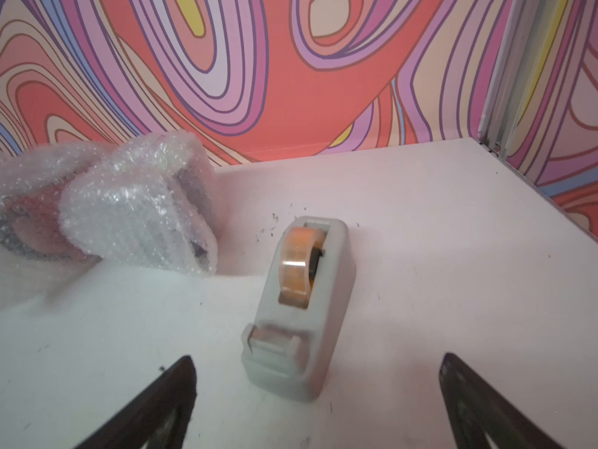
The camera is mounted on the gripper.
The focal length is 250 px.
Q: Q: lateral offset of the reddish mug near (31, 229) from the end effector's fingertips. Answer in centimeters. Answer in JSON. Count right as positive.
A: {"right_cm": -27.9}
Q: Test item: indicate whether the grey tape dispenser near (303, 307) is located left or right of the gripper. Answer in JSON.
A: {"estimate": "left"}
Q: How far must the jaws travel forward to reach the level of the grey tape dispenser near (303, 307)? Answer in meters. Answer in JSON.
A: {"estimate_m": 0.068}
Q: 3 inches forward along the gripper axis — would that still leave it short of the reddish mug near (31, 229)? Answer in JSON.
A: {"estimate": true}
